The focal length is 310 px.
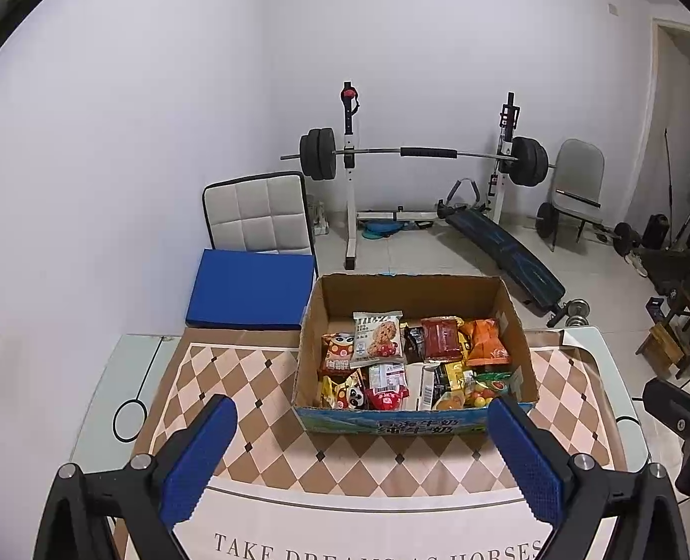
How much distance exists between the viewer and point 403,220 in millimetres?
2274

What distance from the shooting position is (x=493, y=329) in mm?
462

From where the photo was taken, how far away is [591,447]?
1.170ft

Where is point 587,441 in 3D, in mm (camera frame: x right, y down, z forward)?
(440, 283, 369)

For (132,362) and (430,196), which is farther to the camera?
(430,196)

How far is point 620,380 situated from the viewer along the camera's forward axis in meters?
0.44

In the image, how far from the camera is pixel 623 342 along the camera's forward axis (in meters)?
1.27

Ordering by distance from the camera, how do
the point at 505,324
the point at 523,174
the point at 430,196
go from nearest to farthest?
1. the point at 505,324
2. the point at 523,174
3. the point at 430,196

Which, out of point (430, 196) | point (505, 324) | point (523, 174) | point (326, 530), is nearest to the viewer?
point (326, 530)

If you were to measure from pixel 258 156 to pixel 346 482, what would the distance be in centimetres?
171.4

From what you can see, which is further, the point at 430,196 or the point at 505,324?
the point at 430,196

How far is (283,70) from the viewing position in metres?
1.69

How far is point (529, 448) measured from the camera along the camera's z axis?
0.08 meters

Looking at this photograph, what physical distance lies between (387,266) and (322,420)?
165.4 cm

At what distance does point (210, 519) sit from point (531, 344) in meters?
0.69

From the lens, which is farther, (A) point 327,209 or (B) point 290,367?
(A) point 327,209

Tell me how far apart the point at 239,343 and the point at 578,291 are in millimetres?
2068

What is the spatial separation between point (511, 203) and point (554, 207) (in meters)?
0.45

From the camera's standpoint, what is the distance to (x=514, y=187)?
2115 mm

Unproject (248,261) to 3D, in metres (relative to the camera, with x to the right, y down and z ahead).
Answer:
(-0.372, -0.076, 1.144)

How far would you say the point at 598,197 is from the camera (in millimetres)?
1686

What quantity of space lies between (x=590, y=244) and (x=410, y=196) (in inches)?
66.51

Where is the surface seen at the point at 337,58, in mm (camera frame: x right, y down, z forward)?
(-65, -1457, 1631)
